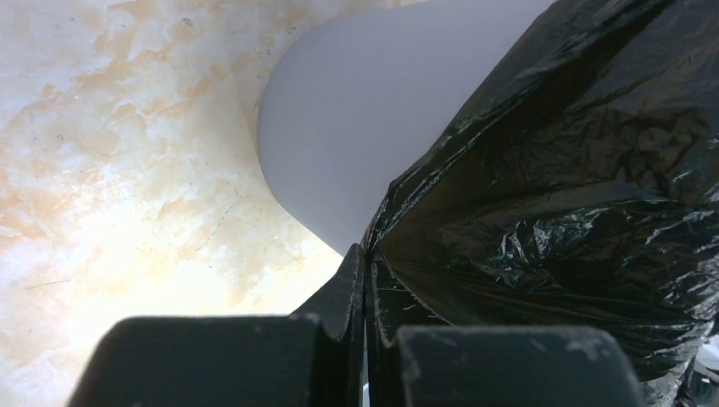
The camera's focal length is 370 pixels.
Query: Estimate the distance from the camera to the point at (x=17, y=275).
[A] 66 mm
[B] 37 mm
[C] 119 mm
[D] 214 mm
Result: D
Query: How far away from the viewer does the point at (x=165, y=232) sit?
[A] 263 mm
[B] 129 mm
Result: A
Query: The point at (x=361, y=279) or the point at (x=136, y=49): which one is nearer the camera?
[A] the point at (x=136, y=49)
[B] the point at (x=361, y=279)
Result: B
Query: Find the depth of the point at (x=115, y=275).
[A] 249 mm
[B] 352 mm
Result: A
